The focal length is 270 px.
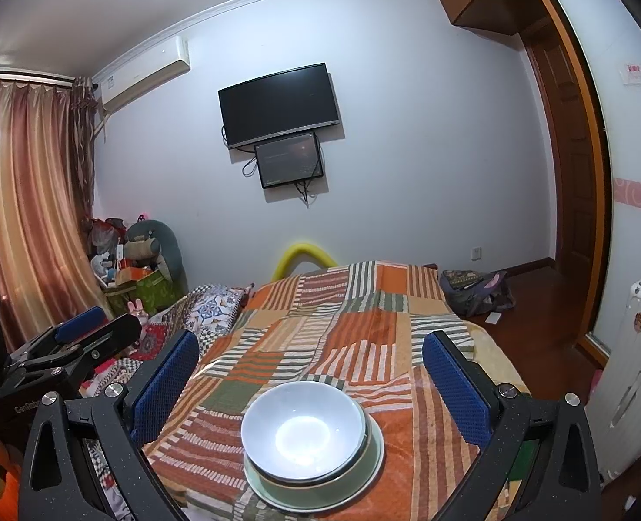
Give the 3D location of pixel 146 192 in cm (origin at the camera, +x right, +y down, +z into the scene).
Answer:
(-134.1, -52.8, 171.9)

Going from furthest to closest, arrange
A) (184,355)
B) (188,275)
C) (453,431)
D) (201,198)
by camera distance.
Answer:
(188,275), (201,198), (453,431), (184,355)

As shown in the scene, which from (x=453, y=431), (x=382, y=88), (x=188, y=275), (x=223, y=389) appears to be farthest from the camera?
(x=188, y=275)

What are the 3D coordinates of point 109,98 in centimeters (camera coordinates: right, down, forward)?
(-167.7, -131.3, 135.9)

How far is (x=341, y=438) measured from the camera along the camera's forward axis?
272 mm

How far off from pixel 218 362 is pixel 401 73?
6.222 feet

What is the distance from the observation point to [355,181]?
1.662 meters

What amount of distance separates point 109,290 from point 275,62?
1.917 metres

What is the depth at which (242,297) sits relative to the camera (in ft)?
3.521

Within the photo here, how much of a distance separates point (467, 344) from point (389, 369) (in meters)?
0.154

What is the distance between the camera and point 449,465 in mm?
242

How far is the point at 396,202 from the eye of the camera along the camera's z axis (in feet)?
5.541

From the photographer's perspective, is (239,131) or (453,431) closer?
(453,431)

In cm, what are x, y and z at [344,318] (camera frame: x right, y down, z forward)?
(6.4, 15.7, 71.5)

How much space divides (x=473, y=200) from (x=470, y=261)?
45.3 centimetres

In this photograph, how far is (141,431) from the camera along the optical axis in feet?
0.203

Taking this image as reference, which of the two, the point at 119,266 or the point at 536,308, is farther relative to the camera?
the point at 119,266

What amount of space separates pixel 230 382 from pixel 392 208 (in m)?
1.481

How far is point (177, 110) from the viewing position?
154.2 centimetres

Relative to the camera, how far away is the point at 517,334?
1201 millimetres

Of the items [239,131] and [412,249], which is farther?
[412,249]

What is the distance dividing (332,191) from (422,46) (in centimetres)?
129.4

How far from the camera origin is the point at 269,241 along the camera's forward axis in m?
1.796
